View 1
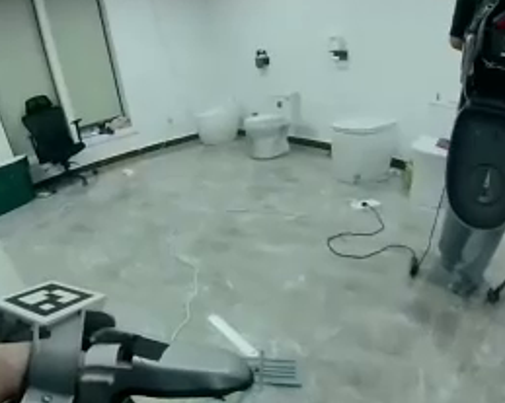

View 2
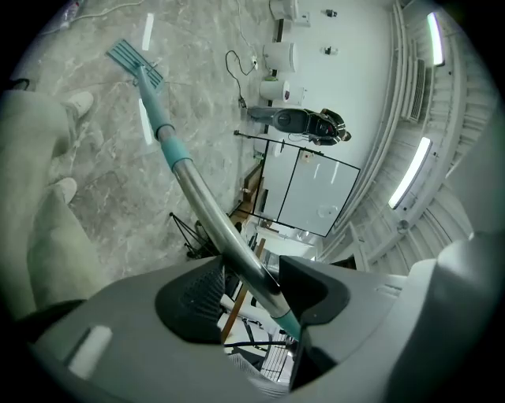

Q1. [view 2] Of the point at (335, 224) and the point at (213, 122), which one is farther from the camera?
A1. the point at (335, 224)

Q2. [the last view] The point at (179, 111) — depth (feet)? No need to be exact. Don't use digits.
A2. two feet

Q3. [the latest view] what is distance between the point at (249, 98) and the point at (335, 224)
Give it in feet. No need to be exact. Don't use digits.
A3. twelve feet

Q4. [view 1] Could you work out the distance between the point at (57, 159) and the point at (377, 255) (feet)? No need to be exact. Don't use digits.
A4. eleven feet

